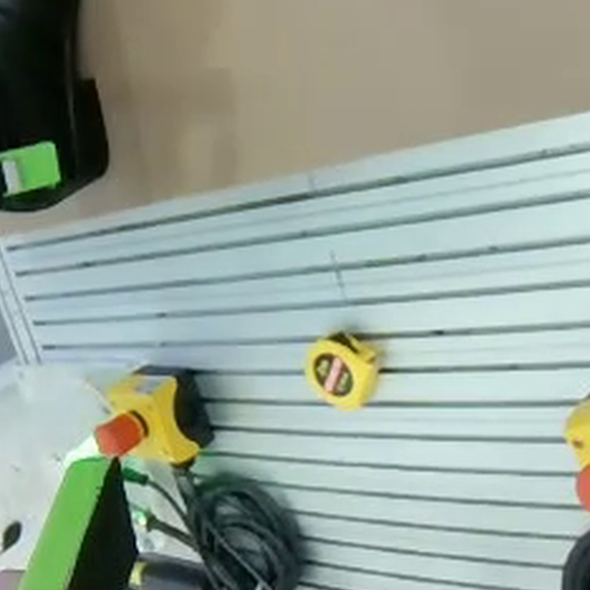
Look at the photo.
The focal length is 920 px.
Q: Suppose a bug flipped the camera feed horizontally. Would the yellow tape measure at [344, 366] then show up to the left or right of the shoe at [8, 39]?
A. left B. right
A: A.
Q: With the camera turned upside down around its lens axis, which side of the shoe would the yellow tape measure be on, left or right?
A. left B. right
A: A.
